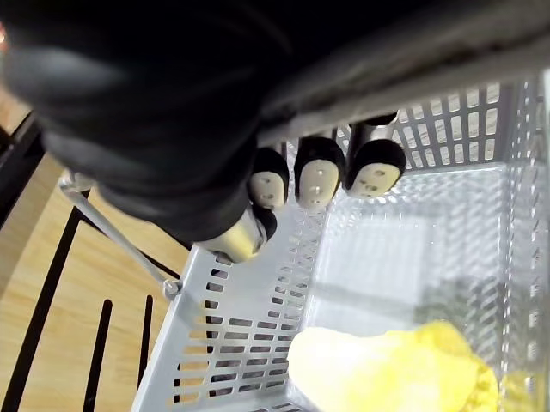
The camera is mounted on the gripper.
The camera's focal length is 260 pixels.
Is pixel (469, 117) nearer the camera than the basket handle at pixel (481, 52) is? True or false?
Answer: false
